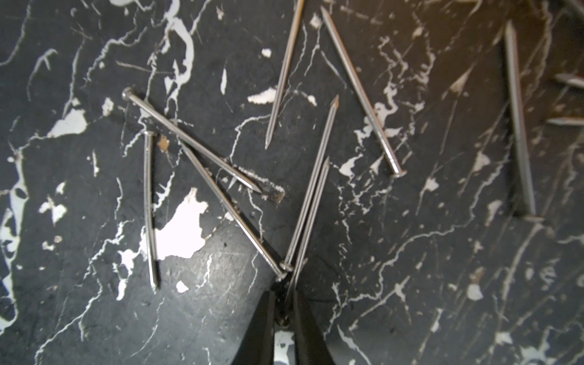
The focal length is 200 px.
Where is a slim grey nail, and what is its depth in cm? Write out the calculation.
Pixel: (128, 95)
Opposite edges: (123, 90), (256, 192)
Apparent size = sqrt((256 - 123)^2 + (192 - 90)^2) = 168 px
Physical size ≈ 7.4 cm
Depth = focal length * physical size / apparent size = 200 * 7.4 / 168 = 8.8 cm
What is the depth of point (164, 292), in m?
0.104
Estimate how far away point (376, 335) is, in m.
0.096
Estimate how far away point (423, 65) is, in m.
0.087
